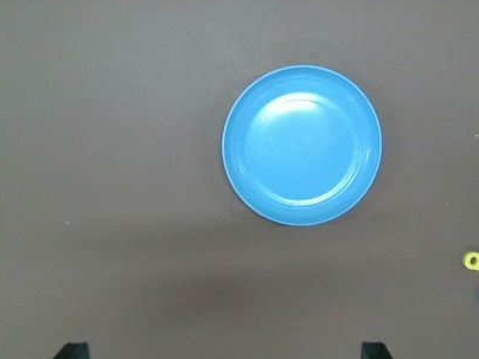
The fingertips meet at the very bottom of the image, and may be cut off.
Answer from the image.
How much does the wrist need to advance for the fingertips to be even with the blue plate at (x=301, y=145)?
The gripper's remaining advance to be level with the blue plate at (x=301, y=145) is 42.4 centimetres.
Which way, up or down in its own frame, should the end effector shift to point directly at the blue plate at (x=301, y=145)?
For pointing at the blue plate at (x=301, y=145), the required vertical shift in the tool frame is up.
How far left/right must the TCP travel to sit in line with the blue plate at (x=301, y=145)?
The TCP must translate sideways to align with the blue plate at (x=301, y=145), by 6.7 centimetres to the right.
